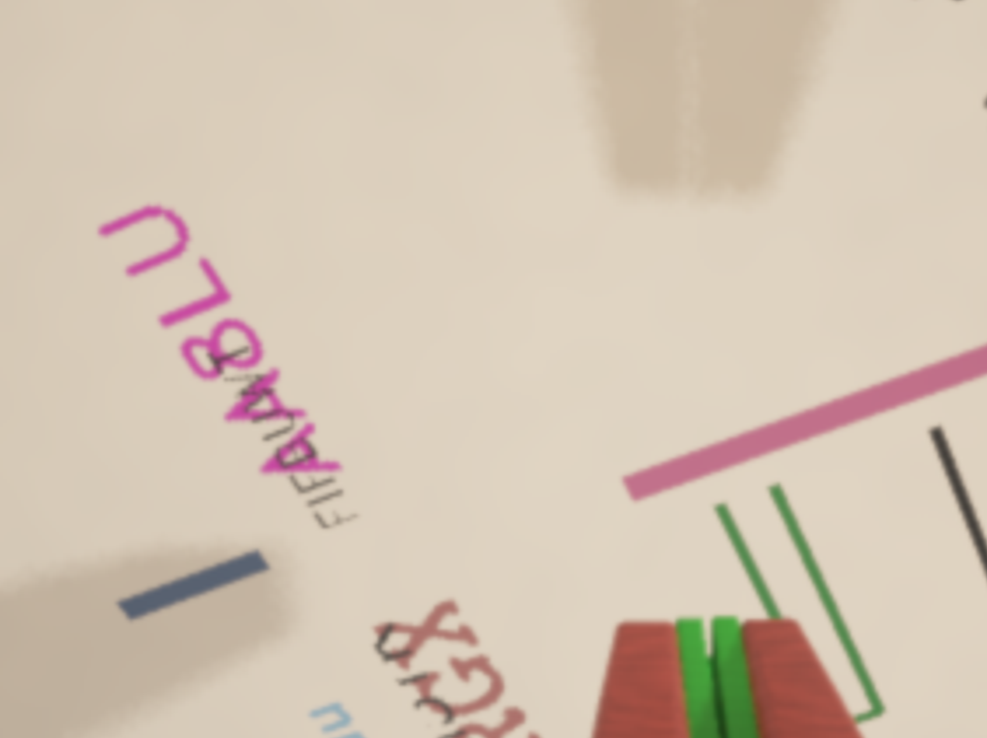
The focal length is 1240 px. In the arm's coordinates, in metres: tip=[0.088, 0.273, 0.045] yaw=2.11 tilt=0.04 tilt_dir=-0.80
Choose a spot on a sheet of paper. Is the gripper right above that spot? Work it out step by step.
Sheet of paper: at (614, 225)
Spot straight below the gripper: (686, 418)
Offset right in the picture: about -0.009 m
Offset up in the picture: about 0.025 m
Picture right, in the arm's axes = (cos(yaw), sin(yaw)) = (cos(2.11), sin(2.11)) = (-0.513, 0.858)
Picture up, in the arm's axes = (-sin(yaw), cos(yaw)) = (-0.858, -0.513)
Move = offset right * picture right + offset up * picture up = -0.009 * (-0.513, 0.858) + 0.025 * (-0.858, -0.513) = (-0.017, -0.021) m
Goal = tip + move = (0.088, 0.273) + (-0.017, -0.021) = (0.071, 0.252) m
Length of the move = sqrt((-0.017)^2 + (-0.021)^2) = 0.027 m
Lined up (within 0.02 m)? 0.027 >= 0.02, so no
